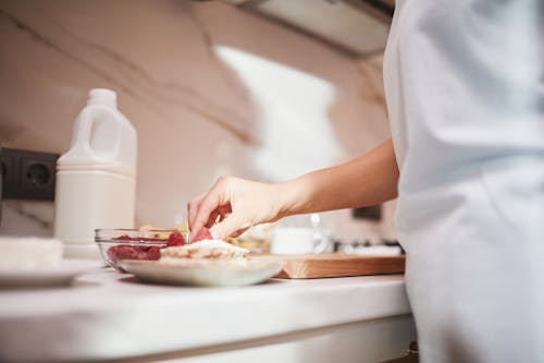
Estimate depth: the white ceramic cup. A rough figure will do.
1.5 metres.
Estimate depth: the white plastic jug. A rough figure will do.
1.2 metres.
Estimate depth: the glass bowl. A rough figure will do.
1.0 metres.
Estimate depth: the surface at (38, 203). A rough figure will do.
1.3 metres.
